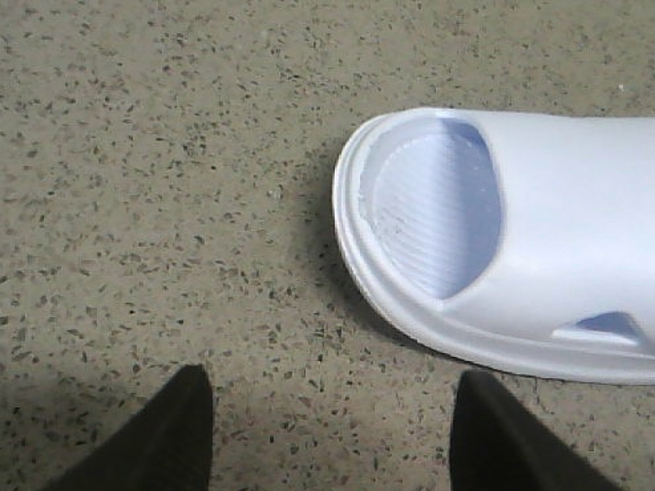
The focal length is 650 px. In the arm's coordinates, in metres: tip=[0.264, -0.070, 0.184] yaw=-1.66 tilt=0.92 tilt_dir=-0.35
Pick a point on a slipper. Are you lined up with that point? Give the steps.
Slipper: pixel (579, 248)
Where the gripper would land if it went straight down: (238, 479)
Offset right in the image ≈ 0.088 m
Offset up in the image ≈ 0.065 m
Image right, in the arm's axes = (cos(yaw), sin(yaw)) = (cos(-1.66), sin(-1.66)) = (-0.089, -0.996)
Image up, in the arm's axes = (-sin(yaw), cos(yaw)) = (0.996, -0.089)
Move = offset right × image right + offset up × image up = 0.088 × (-0.089, -0.996) + 0.065 × (0.996, -0.089) = (0.057, -0.093) m
Target = tip + move = (0.264, -0.070) + (0.057, -0.093) = (0.321, -0.163) m
Length of the move = √(0.057² + (-0.093)²) = 0.109 m
Lined up (within 0.02 m)? 0.109 ≥ 0.02, so no
